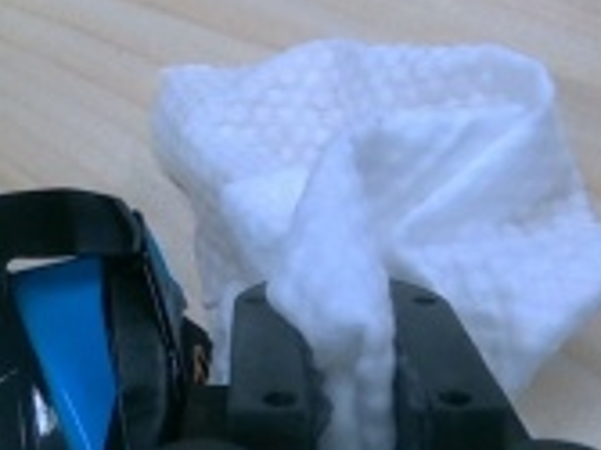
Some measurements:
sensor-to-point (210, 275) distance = 0.104m
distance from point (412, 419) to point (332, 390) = 0.010m
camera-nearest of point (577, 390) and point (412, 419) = Point (412, 419)
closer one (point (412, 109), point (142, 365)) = Point (142, 365)
